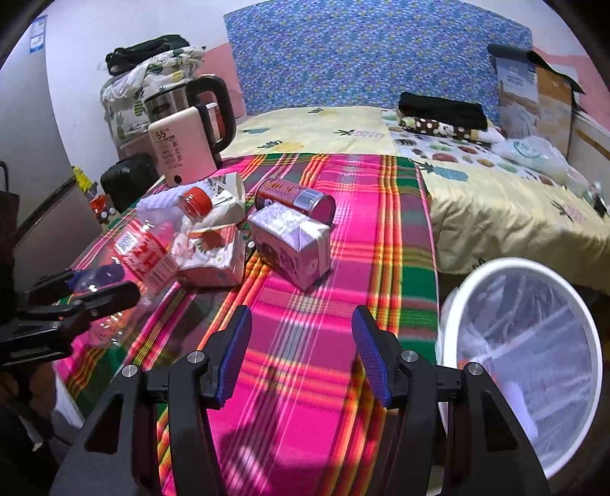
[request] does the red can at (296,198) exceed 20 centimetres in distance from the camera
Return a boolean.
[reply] true
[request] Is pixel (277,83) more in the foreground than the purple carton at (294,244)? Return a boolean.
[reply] false
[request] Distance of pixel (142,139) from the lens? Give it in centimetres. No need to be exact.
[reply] Somewhere near 88 centimetres.
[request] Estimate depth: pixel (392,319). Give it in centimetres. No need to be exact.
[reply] I'd say 17 centimetres.
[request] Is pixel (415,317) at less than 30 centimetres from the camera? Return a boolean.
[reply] true
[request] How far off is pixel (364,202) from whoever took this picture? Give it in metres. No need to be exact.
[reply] Its depth is about 0.30 metres.
